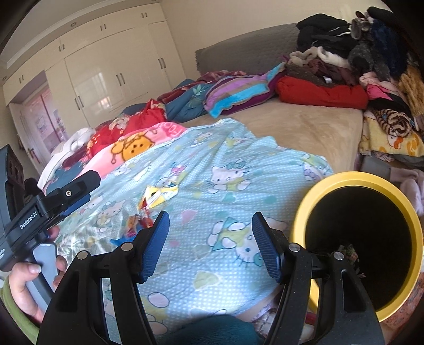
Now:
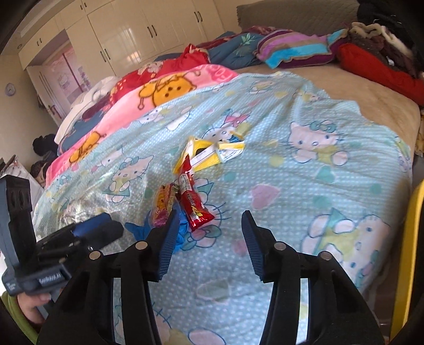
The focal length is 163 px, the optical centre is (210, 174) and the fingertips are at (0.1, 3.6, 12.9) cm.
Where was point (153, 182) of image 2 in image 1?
[126, 216]
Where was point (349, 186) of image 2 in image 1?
[245, 202]
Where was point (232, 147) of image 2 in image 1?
[170, 190]
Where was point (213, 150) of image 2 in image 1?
[160, 193]
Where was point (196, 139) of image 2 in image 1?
[150, 187]
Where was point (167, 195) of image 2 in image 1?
[133, 221]
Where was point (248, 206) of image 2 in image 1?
[179, 223]
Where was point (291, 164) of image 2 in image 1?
[206, 195]
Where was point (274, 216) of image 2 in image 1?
[192, 226]
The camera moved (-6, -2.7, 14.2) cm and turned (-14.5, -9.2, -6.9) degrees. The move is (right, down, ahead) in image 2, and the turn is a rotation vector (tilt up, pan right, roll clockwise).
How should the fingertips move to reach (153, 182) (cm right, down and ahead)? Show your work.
In image 1: (126, 216)
Lens distortion: too large to triangulate
Depth ≈ 26.0 cm
Right of the camera ≈ -9.5 cm
Down from the camera ≈ 1.3 cm
From the fingertips = (right, down, depth) - fingertips = (-9.5, 1.3, 26.0) - (0.1, 3.6, 12.9) = (-9.6, -2.3, 13.1) cm
Between the fingers? no
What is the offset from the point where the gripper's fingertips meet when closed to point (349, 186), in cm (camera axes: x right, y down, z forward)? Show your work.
In image 1: (245, 202)
Lens distortion: too large to triangulate
Depth ≈ 14.5 cm
Right of the camera ≈ 17.0 cm
Down from the camera ≈ 1.5 cm
From the fingertips = (right, down, depth) - fingertips = (17.0, 1.5, 14.5) - (0.1, 3.6, 12.9) = (16.9, -2.1, 1.6) cm
Between the fingers? no
